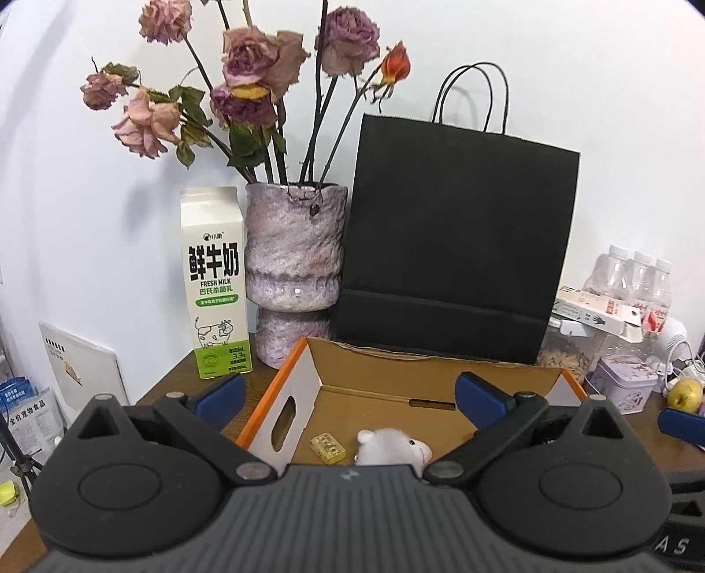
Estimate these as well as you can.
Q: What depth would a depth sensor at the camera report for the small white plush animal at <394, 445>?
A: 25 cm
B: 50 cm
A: A
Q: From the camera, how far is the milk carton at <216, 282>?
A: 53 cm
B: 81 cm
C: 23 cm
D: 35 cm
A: D
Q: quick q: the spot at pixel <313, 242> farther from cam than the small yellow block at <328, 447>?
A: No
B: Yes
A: B
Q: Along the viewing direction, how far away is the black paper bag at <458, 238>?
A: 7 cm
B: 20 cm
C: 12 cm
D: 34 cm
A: D
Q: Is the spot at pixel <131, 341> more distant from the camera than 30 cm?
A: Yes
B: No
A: A
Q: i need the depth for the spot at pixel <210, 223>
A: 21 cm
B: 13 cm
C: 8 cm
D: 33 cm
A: D
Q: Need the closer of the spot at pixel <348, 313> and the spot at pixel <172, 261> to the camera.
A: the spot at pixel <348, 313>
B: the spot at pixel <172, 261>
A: A
